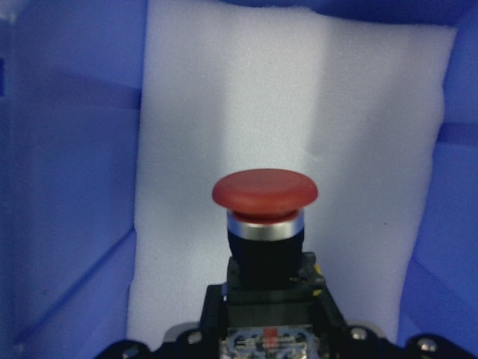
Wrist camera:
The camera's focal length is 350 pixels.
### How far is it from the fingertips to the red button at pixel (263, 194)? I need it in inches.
roughly 2.4 in

